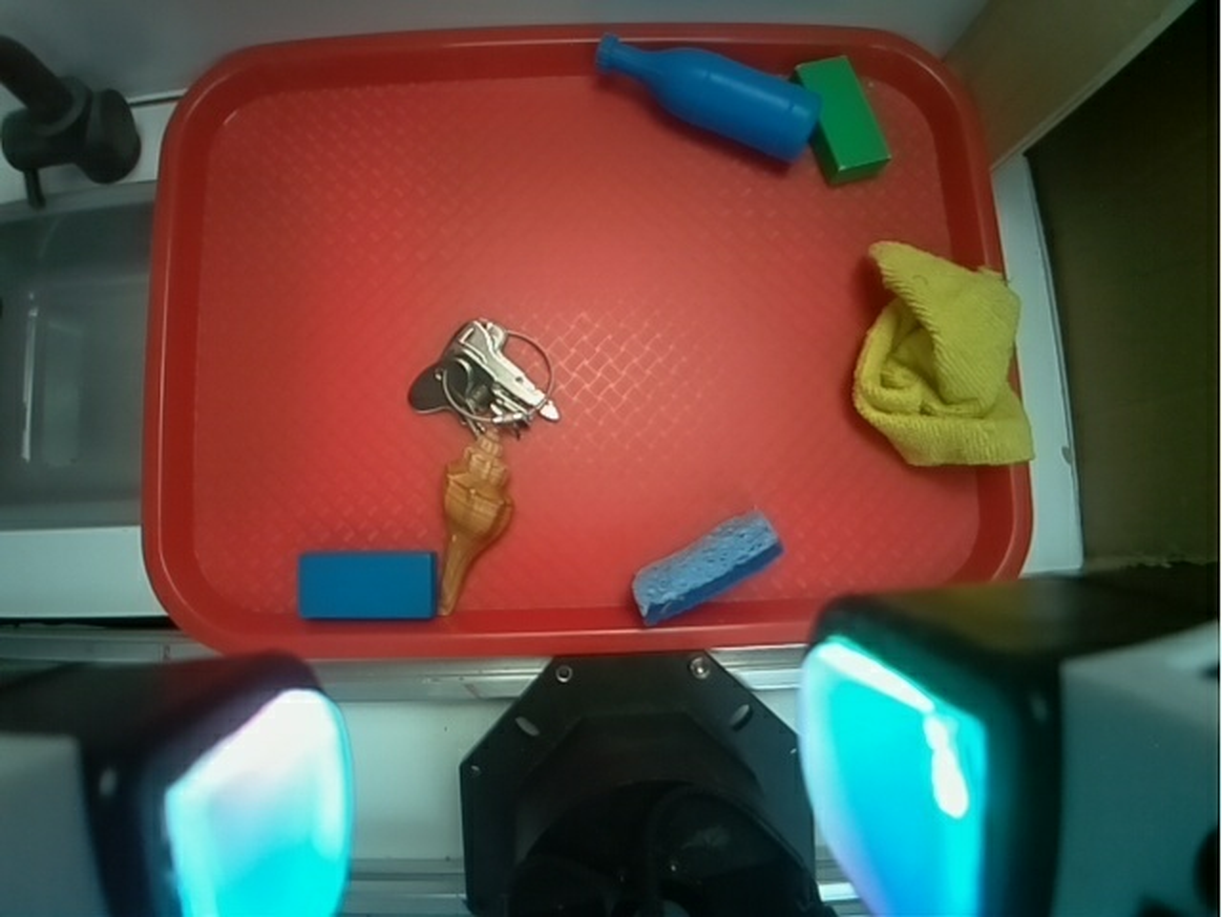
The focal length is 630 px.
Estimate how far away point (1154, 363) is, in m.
0.272
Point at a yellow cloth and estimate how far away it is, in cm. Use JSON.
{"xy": [930, 383], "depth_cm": 29.4}
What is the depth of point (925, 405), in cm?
29.5
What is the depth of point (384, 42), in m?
0.307
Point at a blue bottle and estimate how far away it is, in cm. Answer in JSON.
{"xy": [722, 96], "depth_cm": 29.8}
